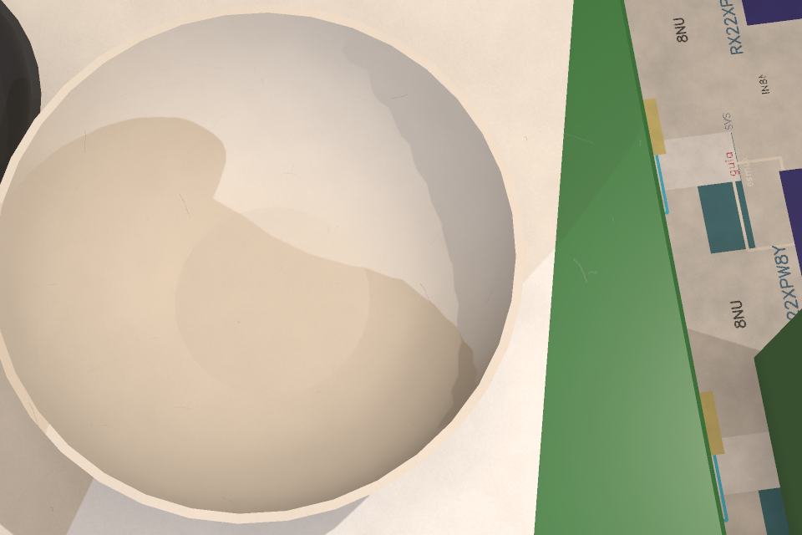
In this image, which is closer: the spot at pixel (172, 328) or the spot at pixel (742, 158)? the spot at pixel (172, 328)
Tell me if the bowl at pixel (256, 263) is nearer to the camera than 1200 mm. yep
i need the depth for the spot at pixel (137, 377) 508 mm
